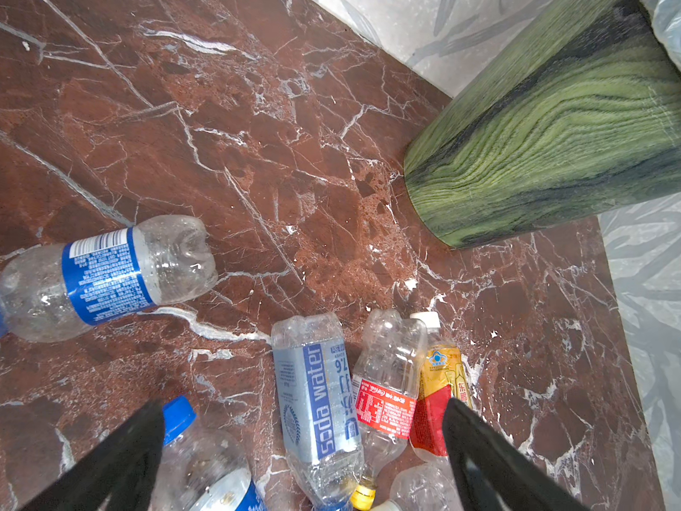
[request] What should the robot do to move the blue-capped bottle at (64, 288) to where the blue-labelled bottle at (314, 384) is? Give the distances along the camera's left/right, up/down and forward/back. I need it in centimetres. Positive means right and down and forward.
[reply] [+15.4, +7.5, +4.8]
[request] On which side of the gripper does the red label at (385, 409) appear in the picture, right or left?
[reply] right
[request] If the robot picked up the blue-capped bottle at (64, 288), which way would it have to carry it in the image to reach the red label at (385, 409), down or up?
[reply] down
